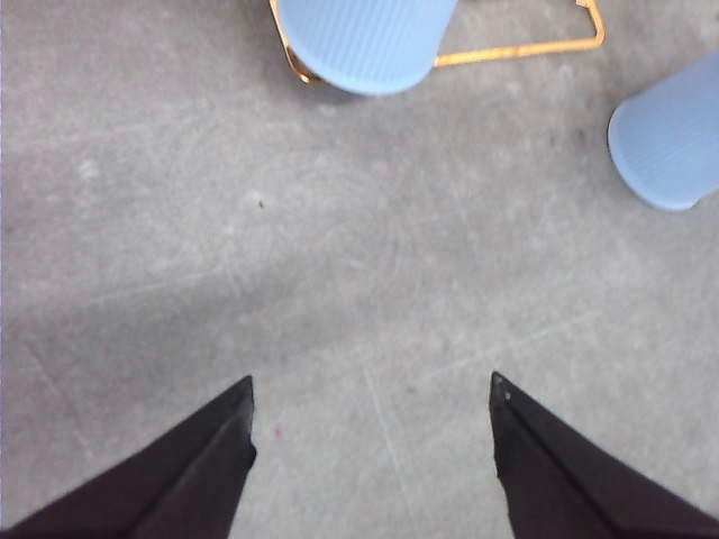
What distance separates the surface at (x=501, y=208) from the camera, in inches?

12.2 in

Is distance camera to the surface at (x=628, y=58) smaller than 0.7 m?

Yes

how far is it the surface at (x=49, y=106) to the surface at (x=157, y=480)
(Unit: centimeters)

23.8 cm

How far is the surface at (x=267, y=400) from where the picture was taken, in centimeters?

24.3 cm

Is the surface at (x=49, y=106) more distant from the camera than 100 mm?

Yes

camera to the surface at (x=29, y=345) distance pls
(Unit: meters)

0.221 m

